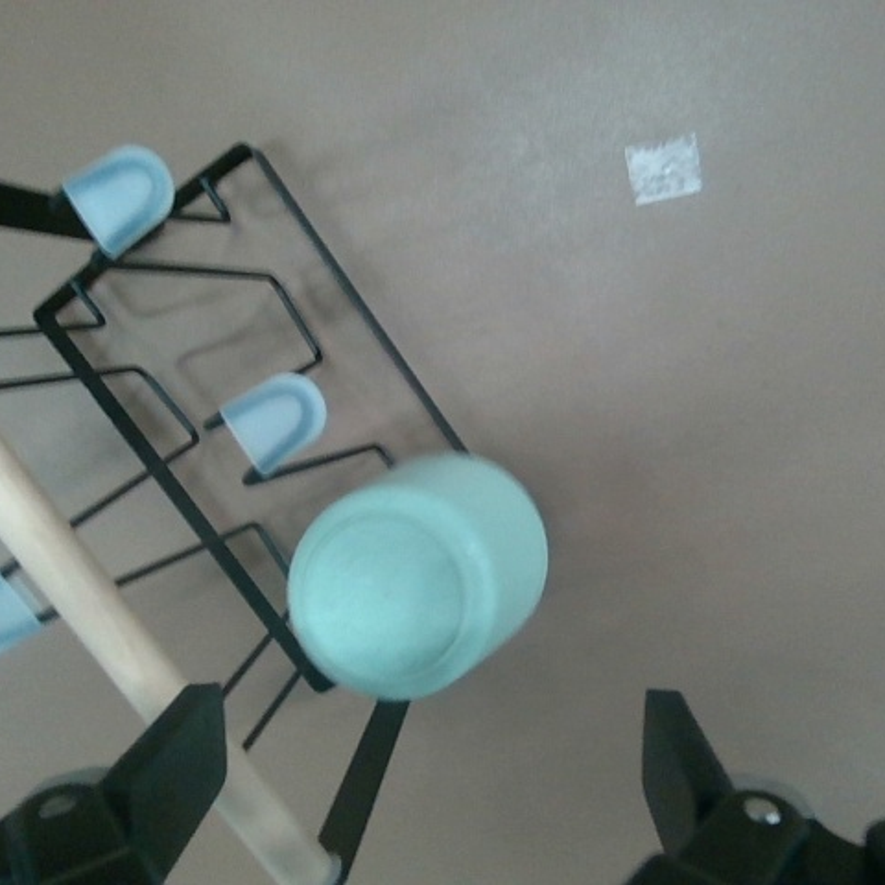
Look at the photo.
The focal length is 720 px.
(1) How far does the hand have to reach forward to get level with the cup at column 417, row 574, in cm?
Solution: 6.3 centimetres
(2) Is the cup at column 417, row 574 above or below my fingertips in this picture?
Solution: Above
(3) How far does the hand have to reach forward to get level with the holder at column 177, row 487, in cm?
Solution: 18.3 centimetres
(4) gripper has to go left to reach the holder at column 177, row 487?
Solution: Yes
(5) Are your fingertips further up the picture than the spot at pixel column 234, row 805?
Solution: Yes
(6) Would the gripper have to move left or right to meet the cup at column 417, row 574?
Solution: Left
